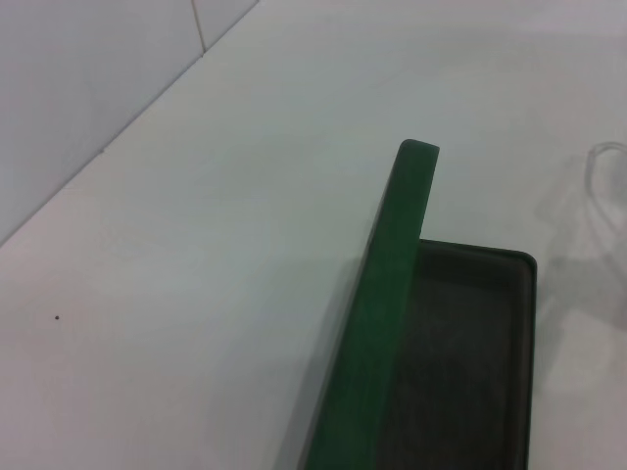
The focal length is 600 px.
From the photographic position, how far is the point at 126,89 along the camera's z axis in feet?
1.379

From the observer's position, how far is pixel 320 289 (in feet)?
1.000

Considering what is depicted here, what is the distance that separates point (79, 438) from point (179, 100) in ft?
0.883

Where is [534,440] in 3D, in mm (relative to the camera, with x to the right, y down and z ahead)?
(90, 80, 238)

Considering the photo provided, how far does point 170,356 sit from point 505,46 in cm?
34.4

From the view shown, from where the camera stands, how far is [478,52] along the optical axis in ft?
1.500

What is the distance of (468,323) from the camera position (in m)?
0.281

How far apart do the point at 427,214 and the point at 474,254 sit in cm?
3.9

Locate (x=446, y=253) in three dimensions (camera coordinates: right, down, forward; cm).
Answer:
(7.3, 0.8, 31.2)

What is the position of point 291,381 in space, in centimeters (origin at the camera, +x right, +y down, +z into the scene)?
(-0.7, 6.5, 26.8)

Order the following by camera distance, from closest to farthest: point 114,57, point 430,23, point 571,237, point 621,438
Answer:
point 621,438 → point 571,237 → point 114,57 → point 430,23

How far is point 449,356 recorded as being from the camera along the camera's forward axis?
0.269 m

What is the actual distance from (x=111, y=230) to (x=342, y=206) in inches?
5.39

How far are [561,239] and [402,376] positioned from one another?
11.9 cm

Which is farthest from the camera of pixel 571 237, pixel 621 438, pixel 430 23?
pixel 430 23

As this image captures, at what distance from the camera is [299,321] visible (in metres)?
0.291

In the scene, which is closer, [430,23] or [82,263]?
[82,263]

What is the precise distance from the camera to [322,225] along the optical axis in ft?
1.109

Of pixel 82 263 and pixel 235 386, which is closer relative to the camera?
pixel 235 386

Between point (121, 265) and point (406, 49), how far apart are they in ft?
0.922

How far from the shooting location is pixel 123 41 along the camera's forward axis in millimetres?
407

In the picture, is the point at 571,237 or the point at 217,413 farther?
the point at 571,237

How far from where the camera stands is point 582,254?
304 millimetres
